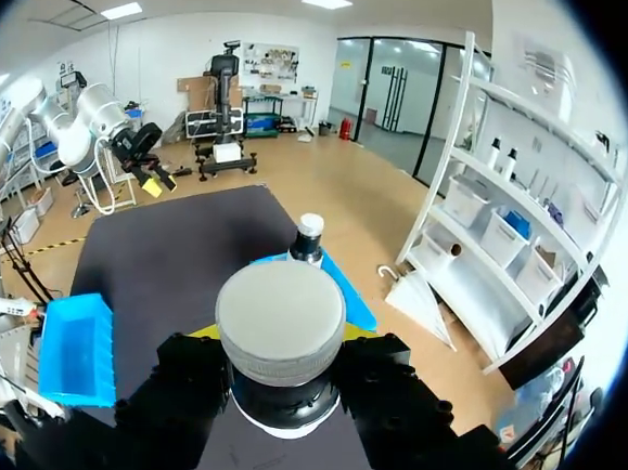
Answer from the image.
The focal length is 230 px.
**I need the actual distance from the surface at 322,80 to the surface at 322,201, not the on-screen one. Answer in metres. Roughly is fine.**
3.4

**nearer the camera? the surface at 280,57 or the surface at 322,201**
surface at 322,201

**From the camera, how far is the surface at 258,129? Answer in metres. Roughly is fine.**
3.7

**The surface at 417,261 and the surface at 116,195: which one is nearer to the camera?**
surface at 417,261

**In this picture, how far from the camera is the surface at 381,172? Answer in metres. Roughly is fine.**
3.3

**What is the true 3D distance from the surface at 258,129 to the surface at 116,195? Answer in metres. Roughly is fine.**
2.7

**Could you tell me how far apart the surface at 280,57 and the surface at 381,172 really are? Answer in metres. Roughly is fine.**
2.9

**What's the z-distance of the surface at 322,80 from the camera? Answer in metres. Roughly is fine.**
4.1

